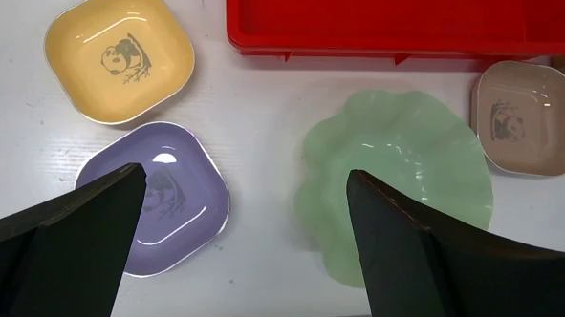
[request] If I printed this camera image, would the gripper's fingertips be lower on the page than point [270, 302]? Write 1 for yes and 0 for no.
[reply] 0
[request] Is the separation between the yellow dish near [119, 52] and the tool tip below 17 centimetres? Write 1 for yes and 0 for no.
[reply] 0
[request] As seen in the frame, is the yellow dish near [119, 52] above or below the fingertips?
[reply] above
